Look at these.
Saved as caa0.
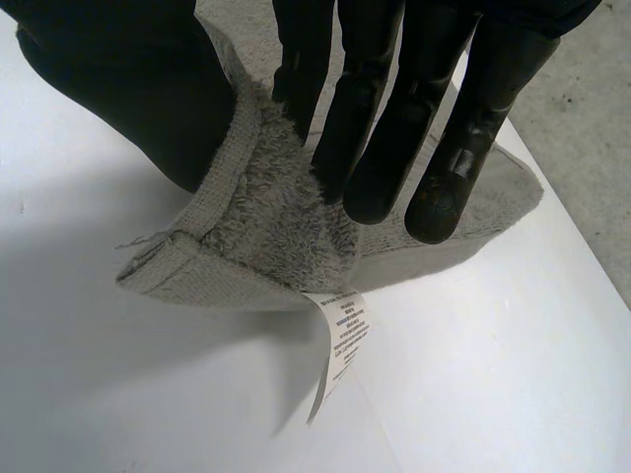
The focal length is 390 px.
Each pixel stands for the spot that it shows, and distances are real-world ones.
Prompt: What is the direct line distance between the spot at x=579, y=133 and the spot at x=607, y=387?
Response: Approximately 13.5 in

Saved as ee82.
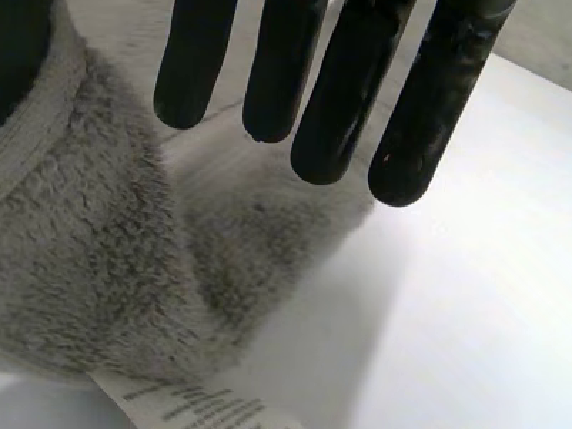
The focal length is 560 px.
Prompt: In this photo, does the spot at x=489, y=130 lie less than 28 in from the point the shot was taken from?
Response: Yes

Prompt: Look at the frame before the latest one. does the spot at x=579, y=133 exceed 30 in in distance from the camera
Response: No

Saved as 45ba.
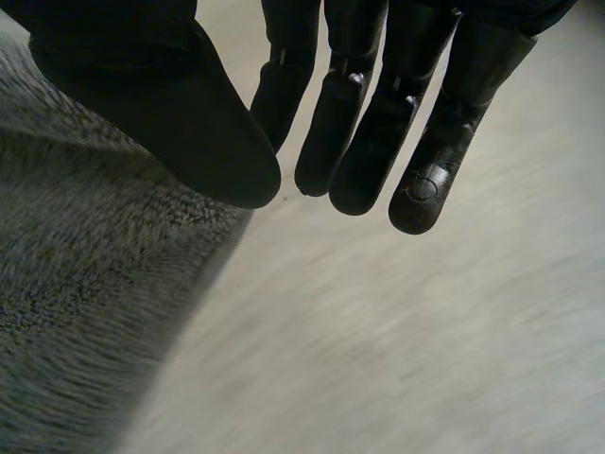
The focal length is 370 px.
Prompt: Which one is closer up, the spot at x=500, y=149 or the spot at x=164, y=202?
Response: The spot at x=164, y=202

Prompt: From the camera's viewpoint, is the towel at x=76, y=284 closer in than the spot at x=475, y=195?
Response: Yes

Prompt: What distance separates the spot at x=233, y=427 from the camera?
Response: Approximately 19.4 in

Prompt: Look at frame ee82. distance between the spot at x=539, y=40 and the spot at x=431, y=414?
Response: Approximately 18.8 in

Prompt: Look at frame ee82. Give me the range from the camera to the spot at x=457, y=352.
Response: Approximately 10.7 in

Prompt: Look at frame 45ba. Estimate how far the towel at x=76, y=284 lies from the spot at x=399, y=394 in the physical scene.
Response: Approximately 19.6 in

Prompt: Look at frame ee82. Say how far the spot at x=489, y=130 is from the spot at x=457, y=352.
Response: Approximately 9.1 in

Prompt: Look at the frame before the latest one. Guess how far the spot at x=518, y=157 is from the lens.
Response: Approximately 16.9 in

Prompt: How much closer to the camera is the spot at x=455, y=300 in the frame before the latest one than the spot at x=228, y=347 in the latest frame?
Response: 9.4 in

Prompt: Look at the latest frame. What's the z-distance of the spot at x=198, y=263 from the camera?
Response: Approximately 22.6 in

